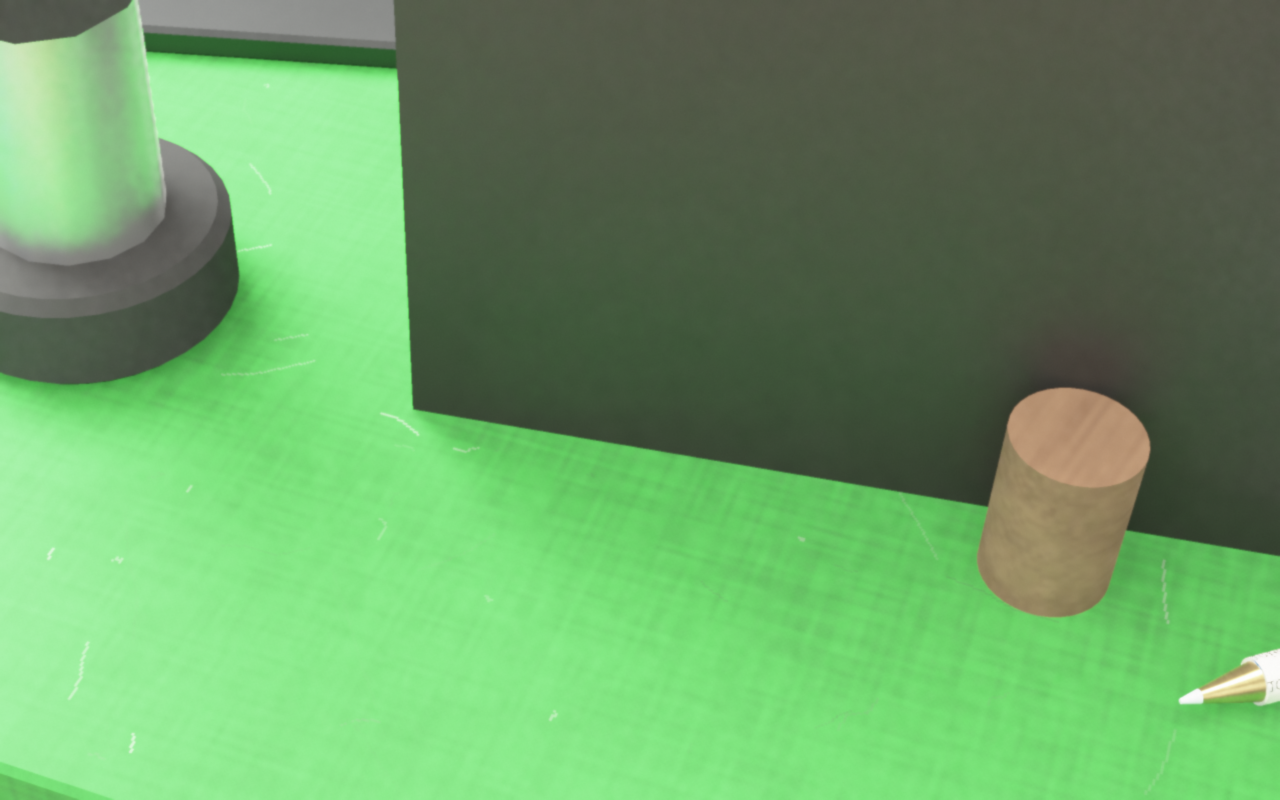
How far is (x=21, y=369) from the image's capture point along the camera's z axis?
61.9cm

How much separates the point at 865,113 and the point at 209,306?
230 mm

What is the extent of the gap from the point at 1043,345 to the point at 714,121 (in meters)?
0.113

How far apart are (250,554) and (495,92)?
0.499ft

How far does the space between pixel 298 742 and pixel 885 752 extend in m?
0.156

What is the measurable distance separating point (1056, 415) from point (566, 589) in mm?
146

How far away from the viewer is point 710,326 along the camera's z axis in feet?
1.899

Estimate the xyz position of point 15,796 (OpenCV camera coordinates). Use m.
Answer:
(-0.164, 0.104, 0.529)

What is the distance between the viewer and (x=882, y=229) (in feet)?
1.783

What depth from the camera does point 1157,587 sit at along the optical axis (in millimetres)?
586

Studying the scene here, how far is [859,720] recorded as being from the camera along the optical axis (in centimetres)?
54.6

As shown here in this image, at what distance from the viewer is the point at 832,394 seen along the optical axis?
0.587 meters

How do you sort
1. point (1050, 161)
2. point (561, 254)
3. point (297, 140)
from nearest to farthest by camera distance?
point (1050, 161) → point (561, 254) → point (297, 140)

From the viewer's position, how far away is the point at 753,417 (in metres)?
0.600

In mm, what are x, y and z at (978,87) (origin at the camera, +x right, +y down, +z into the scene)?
(85, -79, 508)

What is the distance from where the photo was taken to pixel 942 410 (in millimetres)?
583

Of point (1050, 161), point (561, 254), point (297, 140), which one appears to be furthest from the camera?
point (297, 140)

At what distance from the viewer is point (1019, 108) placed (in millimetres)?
509

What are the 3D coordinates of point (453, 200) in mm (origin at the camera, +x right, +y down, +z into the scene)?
(-52, -56, 566)

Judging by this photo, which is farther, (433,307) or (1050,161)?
(433,307)

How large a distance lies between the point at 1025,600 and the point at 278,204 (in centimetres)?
29.3

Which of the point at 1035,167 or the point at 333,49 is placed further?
the point at 333,49
